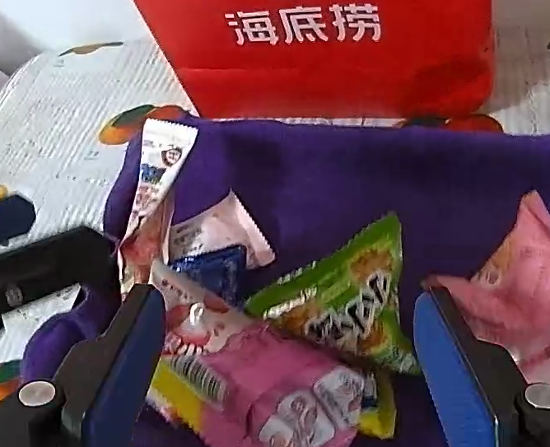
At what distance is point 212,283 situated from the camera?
27.8cm

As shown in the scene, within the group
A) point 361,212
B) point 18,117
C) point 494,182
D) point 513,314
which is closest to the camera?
point 513,314

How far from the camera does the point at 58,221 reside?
378 millimetres

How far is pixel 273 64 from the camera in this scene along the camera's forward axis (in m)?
0.32

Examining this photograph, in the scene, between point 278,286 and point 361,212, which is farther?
point 361,212

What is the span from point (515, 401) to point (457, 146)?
0.735ft

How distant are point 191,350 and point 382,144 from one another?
0.530 ft

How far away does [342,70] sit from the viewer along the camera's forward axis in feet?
1.02

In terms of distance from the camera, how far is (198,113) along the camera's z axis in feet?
1.30

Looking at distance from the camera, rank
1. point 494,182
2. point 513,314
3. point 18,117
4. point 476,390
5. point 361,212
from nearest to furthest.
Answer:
point 476,390
point 513,314
point 494,182
point 361,212
point 18,117

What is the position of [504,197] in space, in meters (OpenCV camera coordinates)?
(0.134, -0.013, 0.277)

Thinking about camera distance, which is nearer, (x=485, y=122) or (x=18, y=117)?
(x=485, y=122)

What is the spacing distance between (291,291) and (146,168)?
125 millimetres

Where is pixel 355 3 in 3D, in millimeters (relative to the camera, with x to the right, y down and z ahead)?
(44, -121, 260)

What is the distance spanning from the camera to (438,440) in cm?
22.5

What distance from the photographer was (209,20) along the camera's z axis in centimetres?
30.0

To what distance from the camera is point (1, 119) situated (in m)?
0.48

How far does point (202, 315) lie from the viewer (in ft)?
0.82

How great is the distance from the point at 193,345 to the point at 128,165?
158mm

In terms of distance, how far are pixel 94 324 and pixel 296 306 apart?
0.13m

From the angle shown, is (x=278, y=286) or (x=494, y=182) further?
(x=494, y=182)

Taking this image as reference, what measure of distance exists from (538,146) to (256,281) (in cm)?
18.2

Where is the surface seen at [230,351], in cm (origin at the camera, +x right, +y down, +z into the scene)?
(-1.9, 5.6, 21.4)
